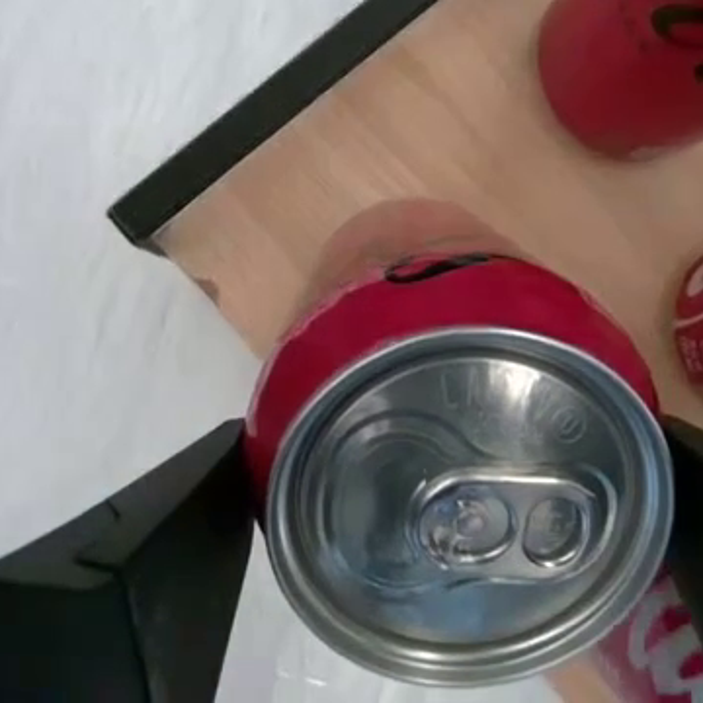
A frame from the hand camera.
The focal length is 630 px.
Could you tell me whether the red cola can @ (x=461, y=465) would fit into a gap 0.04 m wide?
No.

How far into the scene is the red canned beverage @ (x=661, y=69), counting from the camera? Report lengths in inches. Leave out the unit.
6.0

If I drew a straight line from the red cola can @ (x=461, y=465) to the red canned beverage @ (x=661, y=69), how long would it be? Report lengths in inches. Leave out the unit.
4.8

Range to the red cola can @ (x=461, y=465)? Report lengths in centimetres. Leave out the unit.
8.2

